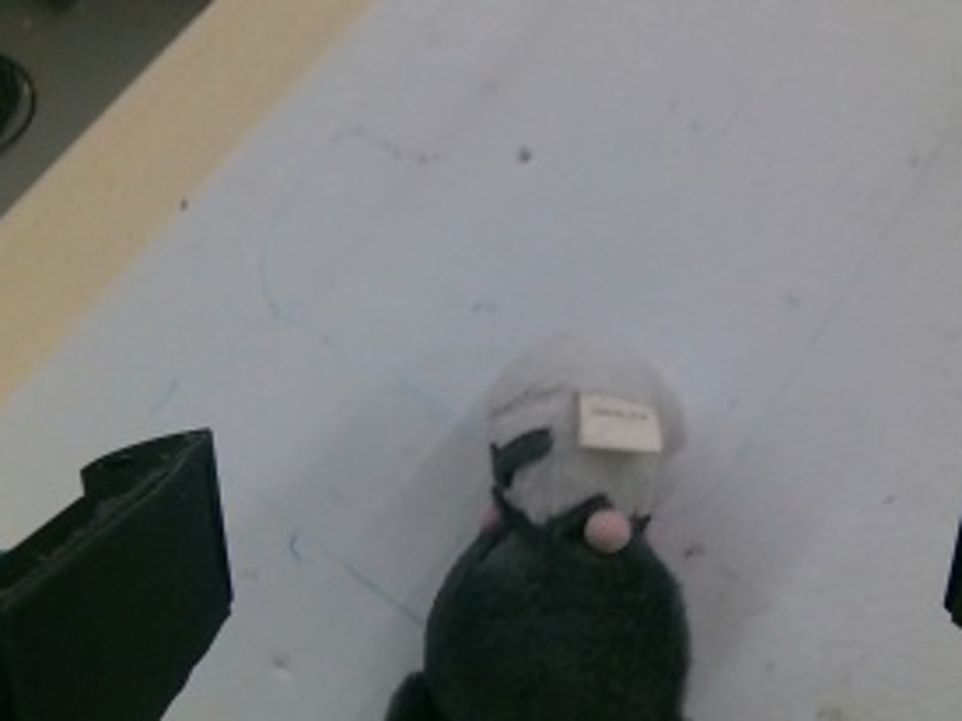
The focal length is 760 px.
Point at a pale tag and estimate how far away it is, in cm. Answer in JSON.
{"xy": [617, 421], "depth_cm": 16.9}
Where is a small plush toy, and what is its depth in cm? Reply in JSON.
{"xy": [540, 708], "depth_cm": 16.0}
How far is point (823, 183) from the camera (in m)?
0.25
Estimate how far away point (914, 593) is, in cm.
20.6
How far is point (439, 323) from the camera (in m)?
0.25
